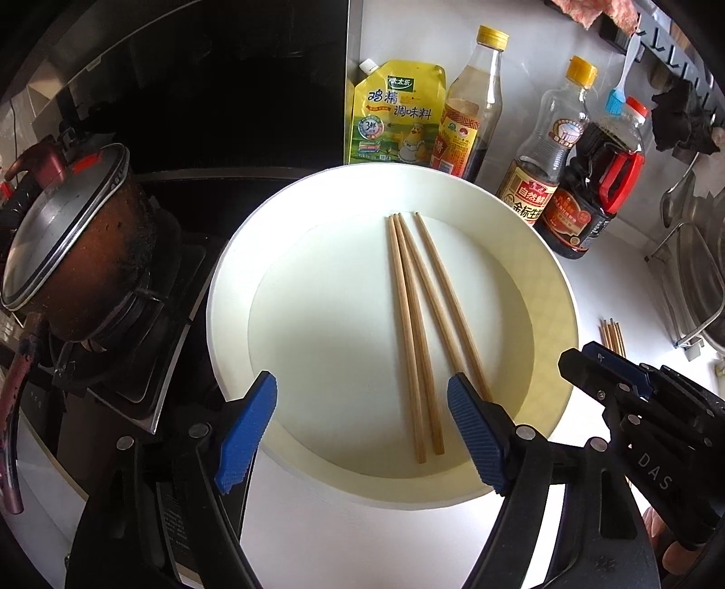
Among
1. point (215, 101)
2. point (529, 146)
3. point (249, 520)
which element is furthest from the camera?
point (215, 101)

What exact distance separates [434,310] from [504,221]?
0.395 ft

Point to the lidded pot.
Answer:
[77,245]

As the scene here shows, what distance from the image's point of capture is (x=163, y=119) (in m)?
0.281

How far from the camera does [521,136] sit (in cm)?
31.4

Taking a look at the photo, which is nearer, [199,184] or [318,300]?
[318,300]

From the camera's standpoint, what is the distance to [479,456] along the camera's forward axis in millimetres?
76

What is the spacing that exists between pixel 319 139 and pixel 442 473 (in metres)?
0.383

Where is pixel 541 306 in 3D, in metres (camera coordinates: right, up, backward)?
(0.170, -0.004, -0.225)

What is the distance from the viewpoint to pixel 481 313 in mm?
240

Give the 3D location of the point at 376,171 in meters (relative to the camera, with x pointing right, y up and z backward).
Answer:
(0.014, 0.131, -0.258)

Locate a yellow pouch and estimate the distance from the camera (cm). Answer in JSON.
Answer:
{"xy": [399, 113], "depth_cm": 31.8}

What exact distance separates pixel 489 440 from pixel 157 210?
14.40 inches

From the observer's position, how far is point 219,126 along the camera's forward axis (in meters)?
0.298

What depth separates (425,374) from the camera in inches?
8.09

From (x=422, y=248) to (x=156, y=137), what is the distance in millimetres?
465

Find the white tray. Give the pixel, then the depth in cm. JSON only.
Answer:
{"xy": [551, 290], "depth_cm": 21.4}

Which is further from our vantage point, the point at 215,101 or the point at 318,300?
the point at 215,101

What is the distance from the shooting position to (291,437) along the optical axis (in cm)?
17.5

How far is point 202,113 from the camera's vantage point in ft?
0.911
